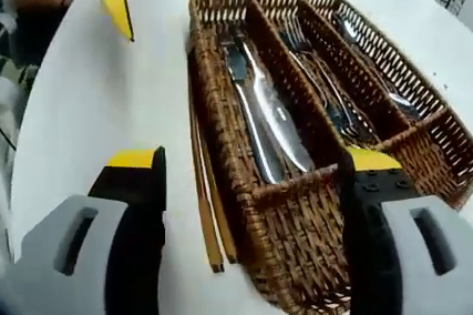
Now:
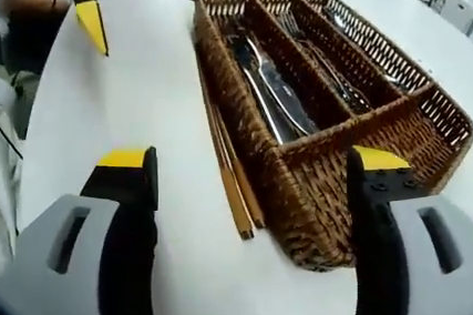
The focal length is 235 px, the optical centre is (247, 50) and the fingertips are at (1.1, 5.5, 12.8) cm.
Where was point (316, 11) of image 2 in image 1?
[324, 18]
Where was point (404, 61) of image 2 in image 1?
[417, 80]
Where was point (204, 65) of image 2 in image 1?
[194, 80]
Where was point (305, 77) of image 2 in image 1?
[302, 99]
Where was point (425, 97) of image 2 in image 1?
[436, 124]
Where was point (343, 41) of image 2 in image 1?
[351, 56]
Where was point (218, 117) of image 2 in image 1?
[202, 139]
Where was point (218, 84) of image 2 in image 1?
[205, 103]
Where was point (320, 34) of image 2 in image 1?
[327, 45]
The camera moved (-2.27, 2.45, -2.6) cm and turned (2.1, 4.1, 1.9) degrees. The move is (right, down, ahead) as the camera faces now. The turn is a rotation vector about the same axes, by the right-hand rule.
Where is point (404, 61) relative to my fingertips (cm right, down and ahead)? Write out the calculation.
Same point in image 1: (417, 80)
Lens distortion: too large to triangulate
Estimated depth: about 27.9 cm
Right of the camera: about 22.3 cm
Down from the camera: about 1.6 cm
From the fingertips = (right, down, depth) - fingertips = (22.3, 1.6, 27.9) - (1.1, 5.5, 12.8) = (21.2, -3.9, 15.1) cm
Is that point where the fingertips would close? no
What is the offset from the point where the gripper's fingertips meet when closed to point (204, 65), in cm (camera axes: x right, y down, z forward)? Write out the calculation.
Same point in image 1: (194, 80)
Lens distortion: small
Corrected for the turn = (194, 80) rotated by (-2.1, -4.1, -1.9) degrees = (177, 92)
Disparity in x = 177 - 204 = -27 px
Pixels from centre = 177 - 247 = -70 px
Depth = (focal length * move right - pixels from centre * move ahead) / disparity = (235 * (-2.27) - (-70) * (-2.6)) / (-27) = (-533.45 - 182) / (-27) = -715.45 / (-27) = 26.5 cm
Right of the camera = (x - centre x) * depth / focal length = (204 - 247) * 26.5 / 235 = -4.8 cm
Down from the camera = (y - centre y) * depth / focal length = (65 - 50) * 26.5 / 235 = 1.7 cm
From the fingertips = (right, down, depth) - fingertips = (-4.8, 1.7, 26.5) - (1.1, 5.5, 12.8) = (-5.9, -3.8, 13.7) cm
Is that point where the fingertips would close? no
